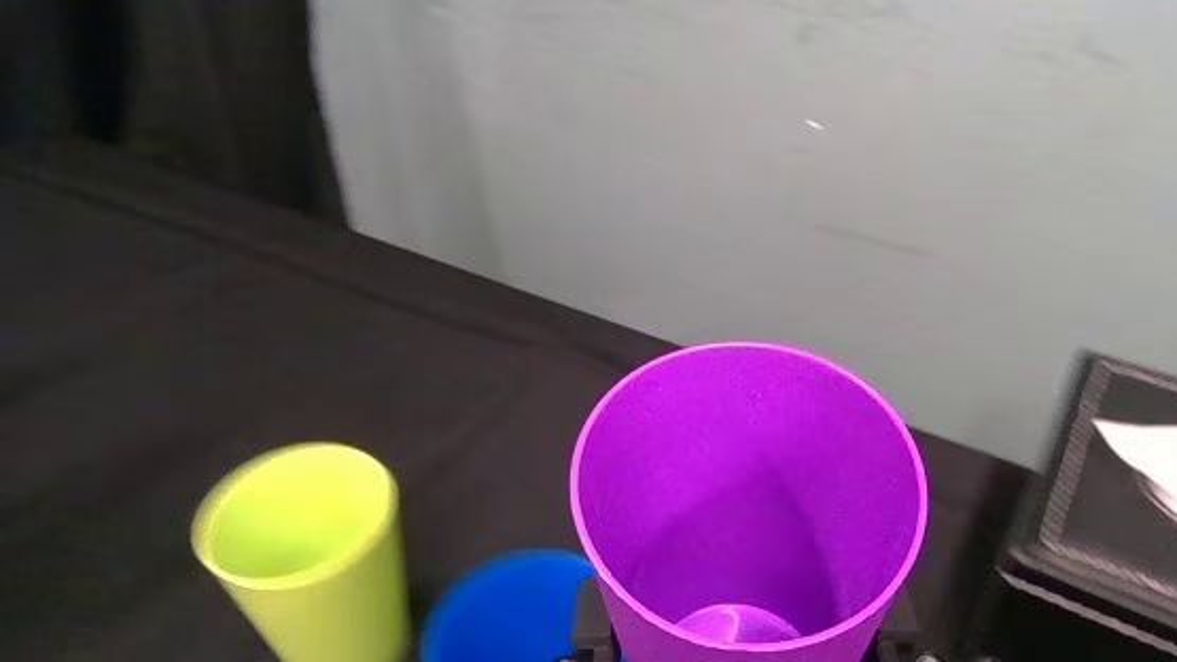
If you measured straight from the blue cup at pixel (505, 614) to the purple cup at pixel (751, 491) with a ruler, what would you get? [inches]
Around 5.5 in.
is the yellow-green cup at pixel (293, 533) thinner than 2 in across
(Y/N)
N.
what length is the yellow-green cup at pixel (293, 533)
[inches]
Around 3.9 in.
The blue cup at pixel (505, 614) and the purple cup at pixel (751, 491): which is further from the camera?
The blue cup.
